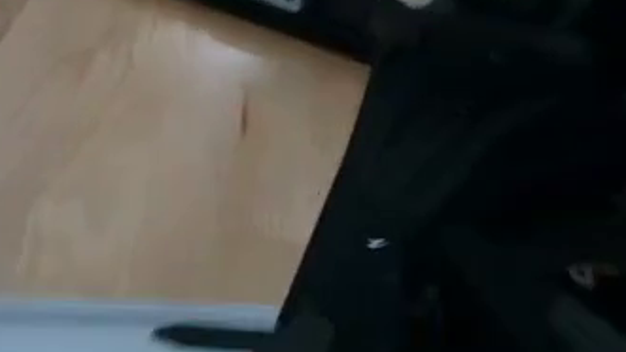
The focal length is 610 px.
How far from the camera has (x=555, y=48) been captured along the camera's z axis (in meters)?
0.119

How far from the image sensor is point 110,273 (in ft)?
0.826

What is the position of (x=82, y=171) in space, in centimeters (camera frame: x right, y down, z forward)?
(-10.3, -0.2, 28.3)

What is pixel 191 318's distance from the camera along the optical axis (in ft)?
0.825

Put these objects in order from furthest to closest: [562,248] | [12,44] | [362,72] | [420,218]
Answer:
1. [362,72]
2. [12,44]
3. [562,248]
4. [420,218]

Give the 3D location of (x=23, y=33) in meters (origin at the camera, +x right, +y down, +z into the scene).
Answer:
(-0.153, -0.076, 0.331)

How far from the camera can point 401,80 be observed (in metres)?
0.136

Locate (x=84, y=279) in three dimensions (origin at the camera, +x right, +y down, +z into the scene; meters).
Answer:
(-0.088, 0.040, 0.245)

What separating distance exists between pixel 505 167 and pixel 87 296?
6.99 inches

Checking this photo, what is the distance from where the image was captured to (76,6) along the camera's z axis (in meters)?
0.368

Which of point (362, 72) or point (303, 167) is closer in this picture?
point (303, 167)

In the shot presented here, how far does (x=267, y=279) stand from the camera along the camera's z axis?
0.927 feet

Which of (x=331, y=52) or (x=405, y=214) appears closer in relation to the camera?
(x=405, y=214)

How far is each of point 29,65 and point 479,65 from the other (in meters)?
0.262

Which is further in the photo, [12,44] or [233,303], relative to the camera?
[12,44]

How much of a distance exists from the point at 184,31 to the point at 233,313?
0.679 feet

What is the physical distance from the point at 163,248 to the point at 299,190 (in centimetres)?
8.9

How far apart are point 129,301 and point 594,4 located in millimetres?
200

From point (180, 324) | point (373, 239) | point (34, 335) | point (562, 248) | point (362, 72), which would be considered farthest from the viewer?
point (362, 72)

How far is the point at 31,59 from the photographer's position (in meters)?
0.320

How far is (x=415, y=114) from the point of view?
0.130m

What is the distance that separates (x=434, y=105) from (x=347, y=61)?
0.337m

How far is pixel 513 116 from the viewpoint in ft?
0.391
